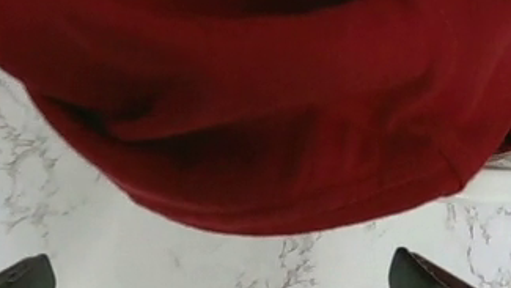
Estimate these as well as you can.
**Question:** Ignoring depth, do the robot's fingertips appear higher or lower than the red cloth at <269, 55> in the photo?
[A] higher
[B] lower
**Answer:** B

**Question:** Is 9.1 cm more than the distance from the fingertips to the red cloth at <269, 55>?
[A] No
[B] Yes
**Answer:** B

